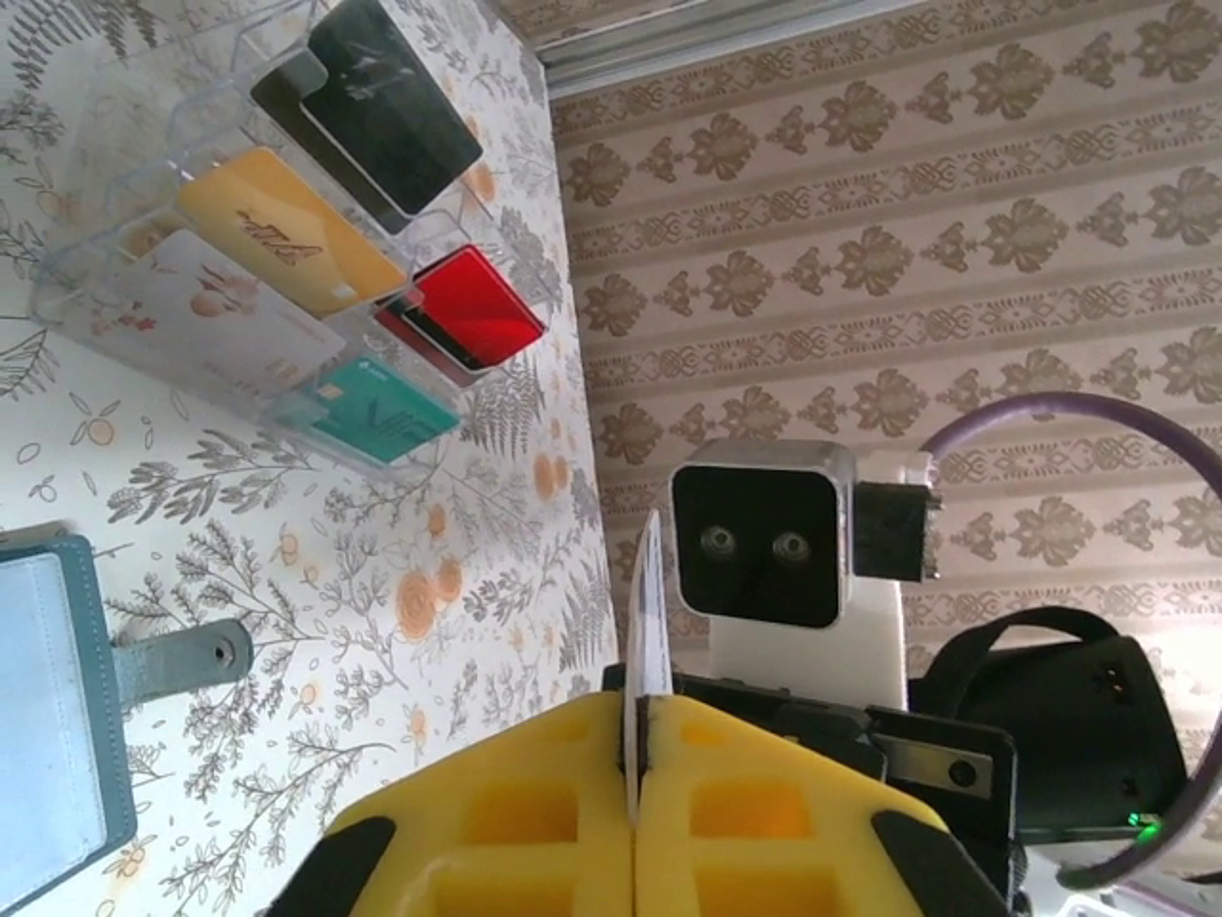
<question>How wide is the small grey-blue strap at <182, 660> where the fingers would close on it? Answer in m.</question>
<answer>approx. 0.021 meters</answer>
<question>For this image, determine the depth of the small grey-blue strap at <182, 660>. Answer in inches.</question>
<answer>approx. 10.0 inches</answer>
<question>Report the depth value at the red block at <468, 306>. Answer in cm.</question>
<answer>approx. 36.1 centimeters</answer>
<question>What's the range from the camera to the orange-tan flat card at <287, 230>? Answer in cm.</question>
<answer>approx. 27.5 centimeters</answer>
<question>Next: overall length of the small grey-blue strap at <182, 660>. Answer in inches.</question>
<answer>approx. 1.9 inches</answer>
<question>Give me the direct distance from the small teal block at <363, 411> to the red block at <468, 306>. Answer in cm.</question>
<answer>approx. 7.1 centimeters</answer>
